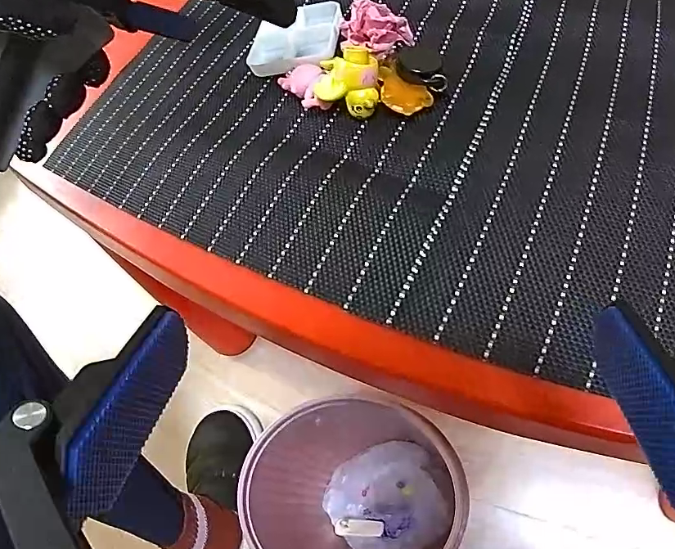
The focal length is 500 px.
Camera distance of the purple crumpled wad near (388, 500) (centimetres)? Approx. 56.9 centimetres
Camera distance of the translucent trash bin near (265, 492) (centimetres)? Approx. 48.1 centimetres
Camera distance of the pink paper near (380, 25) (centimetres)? Approx. 25.1 centimetres
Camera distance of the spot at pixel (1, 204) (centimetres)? Approx. 121.6 centimetres
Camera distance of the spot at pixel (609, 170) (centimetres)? Approx. 19.9 centimetres
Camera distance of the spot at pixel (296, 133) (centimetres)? Approx. 26.9 centimetres
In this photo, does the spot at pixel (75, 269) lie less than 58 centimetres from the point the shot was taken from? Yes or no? No
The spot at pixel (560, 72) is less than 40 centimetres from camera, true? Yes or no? Yes
